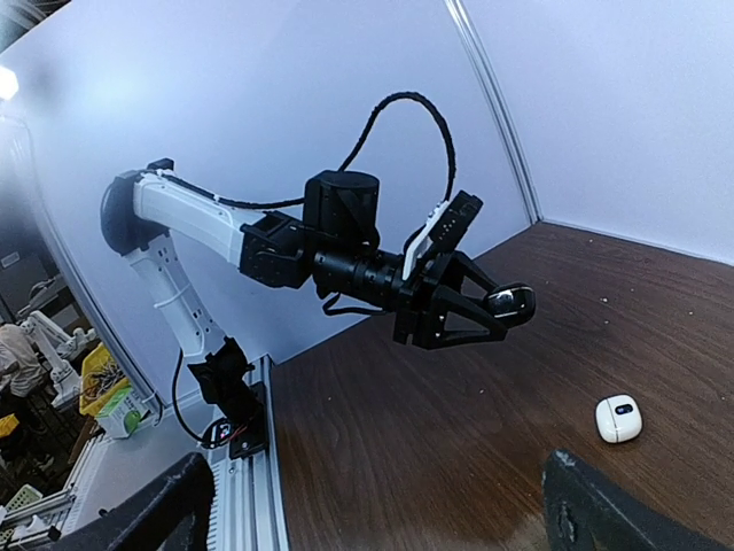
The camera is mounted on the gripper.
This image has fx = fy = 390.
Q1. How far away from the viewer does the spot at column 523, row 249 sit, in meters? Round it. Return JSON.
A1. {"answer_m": 0.78}

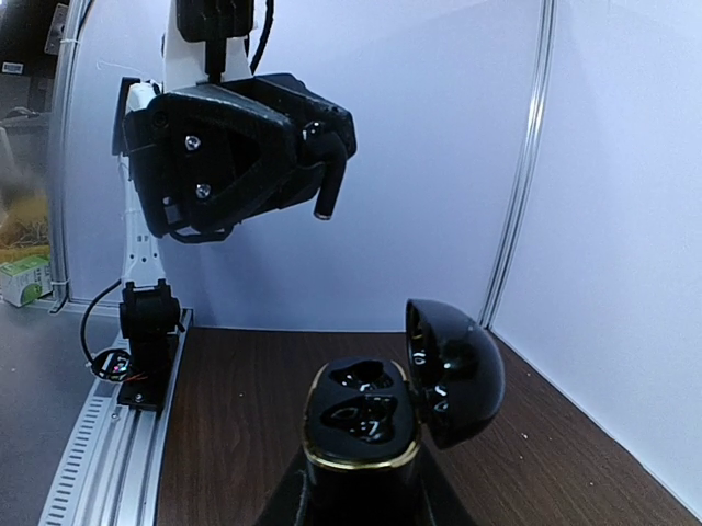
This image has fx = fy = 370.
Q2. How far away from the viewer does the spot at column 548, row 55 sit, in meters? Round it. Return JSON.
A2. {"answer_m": 0.74}

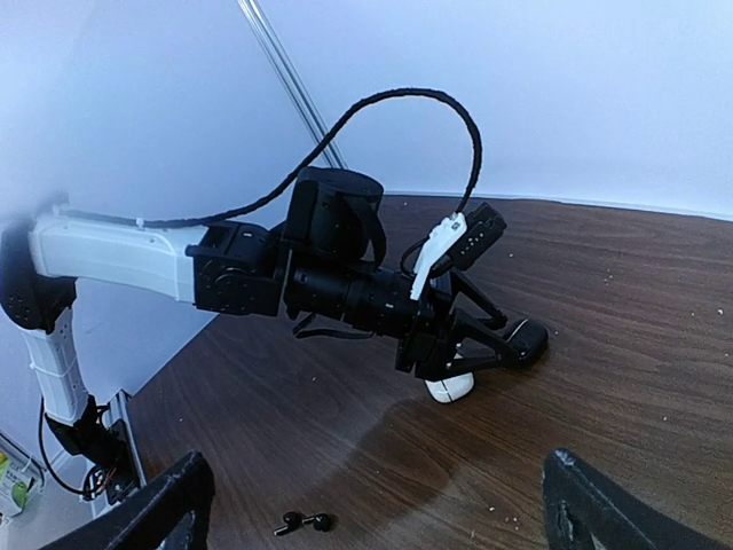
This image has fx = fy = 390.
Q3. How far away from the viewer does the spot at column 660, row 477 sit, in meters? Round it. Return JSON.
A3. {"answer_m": 0.21}

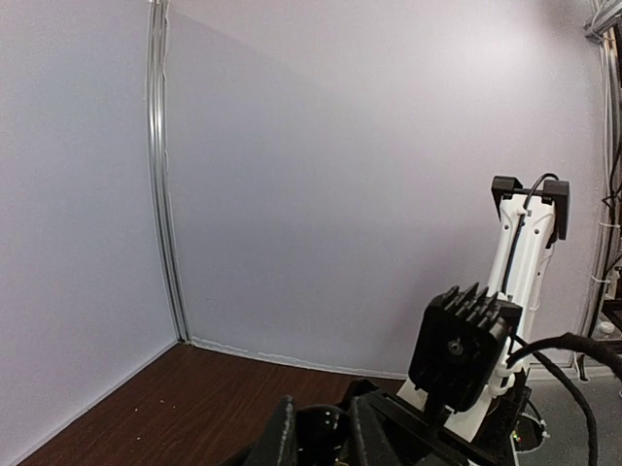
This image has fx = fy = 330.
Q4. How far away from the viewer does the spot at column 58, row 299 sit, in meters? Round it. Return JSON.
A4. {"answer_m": 0.50}

